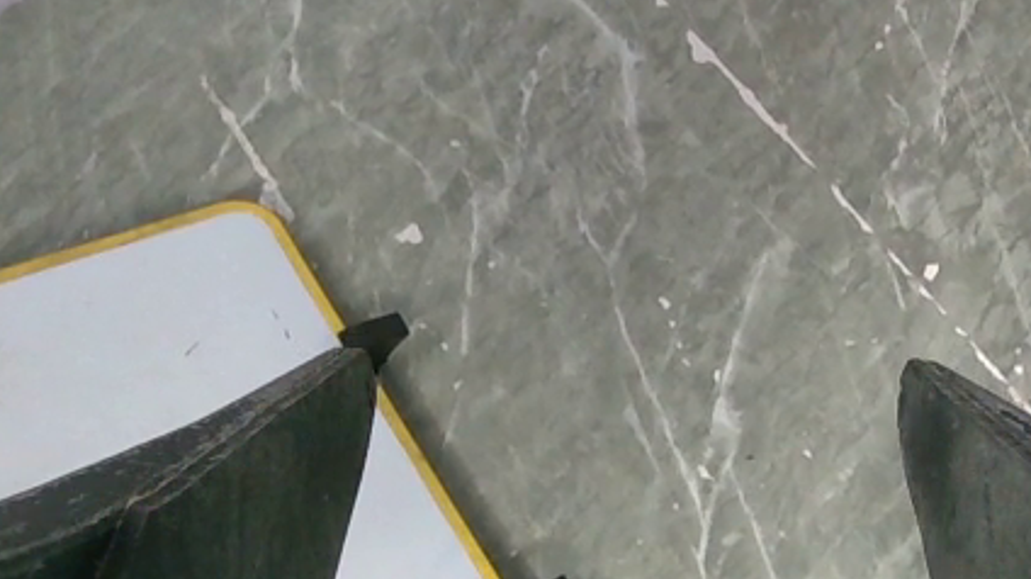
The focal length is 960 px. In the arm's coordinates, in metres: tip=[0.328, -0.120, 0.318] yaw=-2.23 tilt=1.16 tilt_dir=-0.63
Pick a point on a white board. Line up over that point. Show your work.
White board: at (3, 385)
Going straight down, the gripper lands at: (714, 487)
Error right in the picture ≈ -0.284 m
Error up in the picture ≈ 0.035 m
Picture right, in the arm's axes = (cos(yaw), sin(yaw)) = (cos(-2.23), sin(-2.23)) = (-0.612, -0.790)
Picture up, in the arm's axes = (-sin(yaw), cos(yaw)) = (0.790, -0.612)
Move = error right × picture right + error up × picture up = -0.284 × (-0.612, -0.790) + 0.035 × (0.790, -0.612) = (0.201, 0.203) m
Target = tip + move = (0.328, -0.120) + (0.201, 0.203) = (0.529, 0.083) m
Distance to move = √(0.201² + 0.203²) = 0.286 m
Already lined up (within 0.02 m)? 0.286 ≥ 0.02, so no
